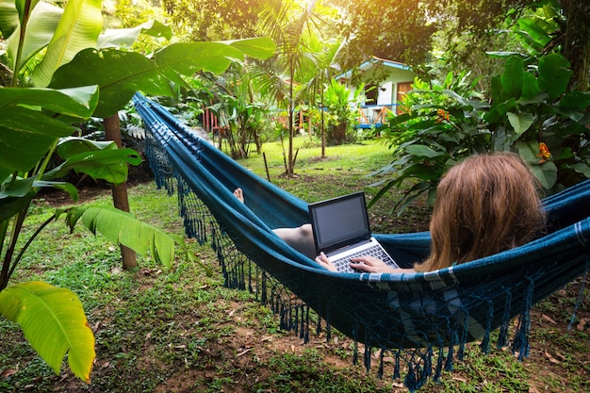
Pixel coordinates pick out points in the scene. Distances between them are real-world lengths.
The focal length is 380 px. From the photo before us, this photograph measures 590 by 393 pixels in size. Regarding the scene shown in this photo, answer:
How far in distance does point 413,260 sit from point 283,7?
3499 millimetres

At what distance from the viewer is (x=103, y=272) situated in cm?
230

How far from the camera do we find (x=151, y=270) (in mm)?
2307

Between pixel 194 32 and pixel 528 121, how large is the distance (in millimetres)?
4333

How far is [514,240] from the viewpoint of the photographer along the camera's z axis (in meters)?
0.82

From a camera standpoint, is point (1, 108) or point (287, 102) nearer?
point (1, 108)

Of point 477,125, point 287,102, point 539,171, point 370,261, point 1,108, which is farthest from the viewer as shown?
point 287,102

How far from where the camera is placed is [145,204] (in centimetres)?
385

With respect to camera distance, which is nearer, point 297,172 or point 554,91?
point 554,91

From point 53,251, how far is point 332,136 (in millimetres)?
6567

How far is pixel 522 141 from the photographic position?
2.21 m

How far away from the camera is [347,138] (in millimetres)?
8664

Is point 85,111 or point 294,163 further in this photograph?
point 294,163

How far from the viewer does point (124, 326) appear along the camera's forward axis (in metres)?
1.76

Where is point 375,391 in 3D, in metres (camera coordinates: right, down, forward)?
(0.28, 0.68, 1.33)

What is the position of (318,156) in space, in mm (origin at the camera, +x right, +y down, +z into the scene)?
(404, -693, 6652)

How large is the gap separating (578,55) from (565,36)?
5.8 inches

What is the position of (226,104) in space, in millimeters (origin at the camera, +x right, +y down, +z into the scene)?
(-1139, -1540, 6332)

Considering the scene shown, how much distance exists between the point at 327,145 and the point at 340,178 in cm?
398

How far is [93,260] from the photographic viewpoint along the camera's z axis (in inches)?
99.0

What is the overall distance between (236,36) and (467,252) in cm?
505

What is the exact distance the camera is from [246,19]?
4.22m

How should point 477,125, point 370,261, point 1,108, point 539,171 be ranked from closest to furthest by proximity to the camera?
point 1,108
point 370,261
point 539,171
point 477,125
